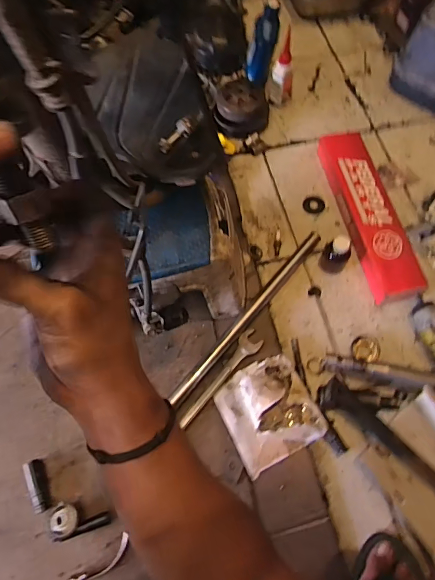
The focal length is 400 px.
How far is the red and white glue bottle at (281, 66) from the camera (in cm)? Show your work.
Edge pixels: (287, 28), (284, 103)
Real size ≈ 18.7 cm
Apparent size = √((287 - 284)² + (103 - 28)²) = 75 px
Distance from the camera = focal length × real size / apparent size = 400 × 18.7 / 75 = 99.7 cm
